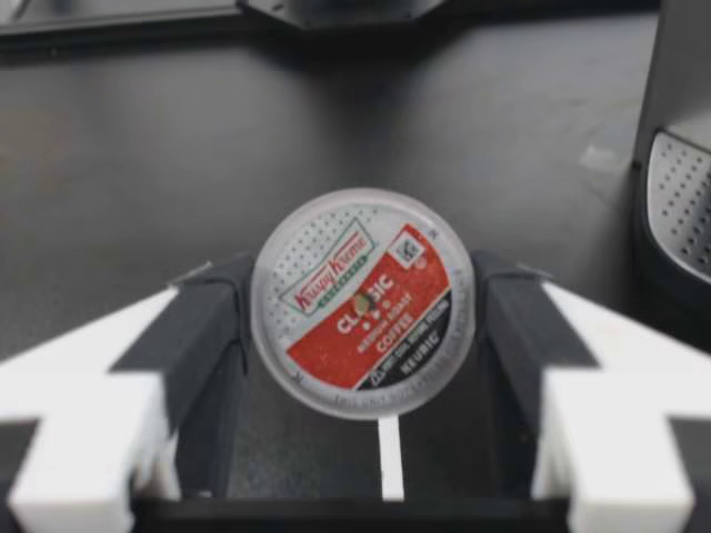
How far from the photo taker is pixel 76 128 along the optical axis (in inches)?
20.11

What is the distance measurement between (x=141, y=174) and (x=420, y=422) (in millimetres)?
259

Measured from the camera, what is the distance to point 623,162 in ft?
1.464

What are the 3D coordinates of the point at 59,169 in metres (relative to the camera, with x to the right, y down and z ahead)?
(-0.198, -0.073, 0.478)

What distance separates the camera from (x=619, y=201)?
0.423m

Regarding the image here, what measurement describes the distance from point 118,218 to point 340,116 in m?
0.167

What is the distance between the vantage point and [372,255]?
0.117m

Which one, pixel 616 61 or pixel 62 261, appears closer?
pixel 62 261

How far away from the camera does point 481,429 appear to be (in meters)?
0.322

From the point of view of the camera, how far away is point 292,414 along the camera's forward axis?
33.4 centimetres

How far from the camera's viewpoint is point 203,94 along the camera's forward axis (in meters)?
0.527

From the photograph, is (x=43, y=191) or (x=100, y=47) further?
(x=100, y=47)

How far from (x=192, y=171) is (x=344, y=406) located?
0.373 metres

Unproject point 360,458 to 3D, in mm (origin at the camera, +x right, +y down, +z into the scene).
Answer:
(4, 81, 315)

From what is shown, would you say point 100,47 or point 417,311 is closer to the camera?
point 417,311

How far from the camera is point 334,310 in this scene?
0.389ft

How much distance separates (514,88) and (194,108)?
231 millimetres

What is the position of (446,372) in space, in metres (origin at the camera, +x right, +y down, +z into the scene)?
(0.016, 0.016, 0.118)

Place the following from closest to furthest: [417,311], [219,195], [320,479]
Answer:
[417,311], [320,479], [219,195]

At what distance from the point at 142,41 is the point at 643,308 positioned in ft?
1.467

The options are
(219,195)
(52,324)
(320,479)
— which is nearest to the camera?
(320,479)

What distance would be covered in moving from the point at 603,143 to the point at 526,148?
0.050 meters

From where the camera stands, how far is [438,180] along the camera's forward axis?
445 millimetres
